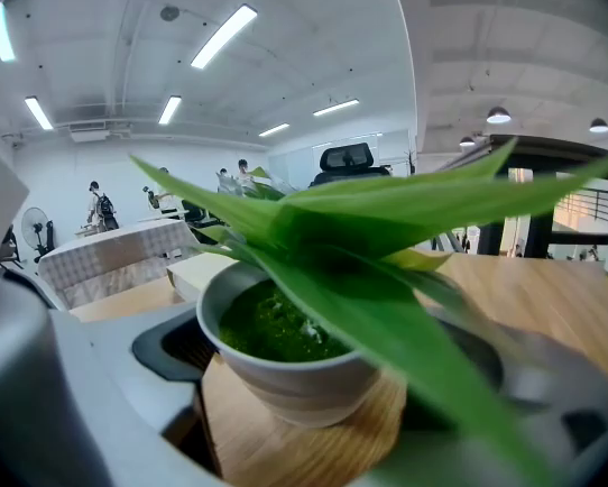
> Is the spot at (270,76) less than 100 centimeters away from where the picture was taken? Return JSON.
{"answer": false}
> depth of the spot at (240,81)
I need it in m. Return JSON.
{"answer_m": 2.766}
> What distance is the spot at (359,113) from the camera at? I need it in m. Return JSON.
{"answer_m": 3.871}
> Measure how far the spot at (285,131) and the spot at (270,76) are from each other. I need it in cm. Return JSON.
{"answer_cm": 243.6}
